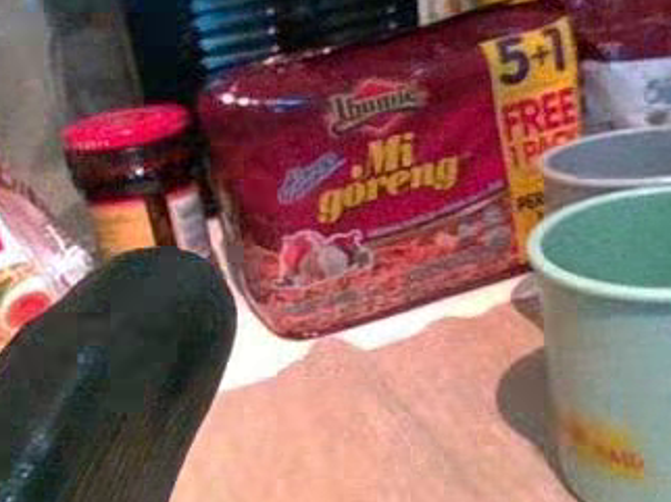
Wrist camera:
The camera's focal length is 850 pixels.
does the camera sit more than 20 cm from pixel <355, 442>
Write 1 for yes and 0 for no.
1
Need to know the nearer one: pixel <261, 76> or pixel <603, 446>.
Looks like pixel <603, 446>.
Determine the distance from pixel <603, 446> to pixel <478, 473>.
They're about 5.6 cm apart.
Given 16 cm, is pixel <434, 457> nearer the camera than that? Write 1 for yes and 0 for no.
0
